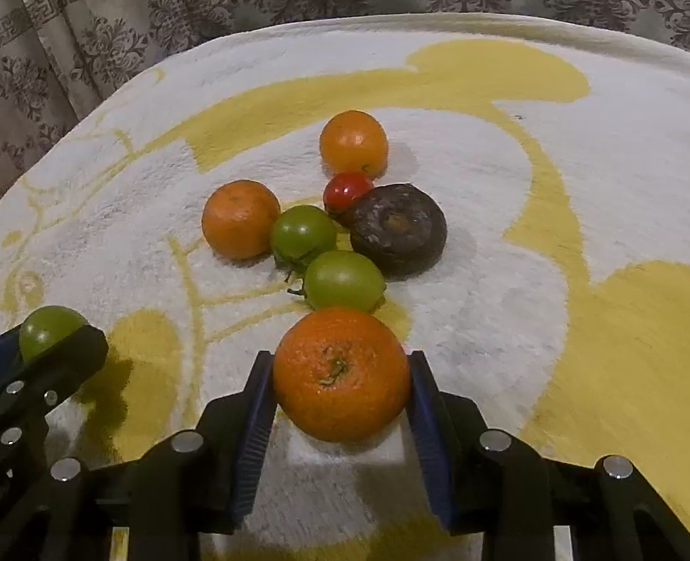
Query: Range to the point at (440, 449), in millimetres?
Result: approximately 81 mm
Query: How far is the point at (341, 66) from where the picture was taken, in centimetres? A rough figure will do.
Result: approximately 31 cm
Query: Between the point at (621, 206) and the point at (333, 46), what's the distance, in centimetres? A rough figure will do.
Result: approximately 29 cm
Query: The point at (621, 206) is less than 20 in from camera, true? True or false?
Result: true
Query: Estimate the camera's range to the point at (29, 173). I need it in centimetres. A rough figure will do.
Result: approximately 31 cm
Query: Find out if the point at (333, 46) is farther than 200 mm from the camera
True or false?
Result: true
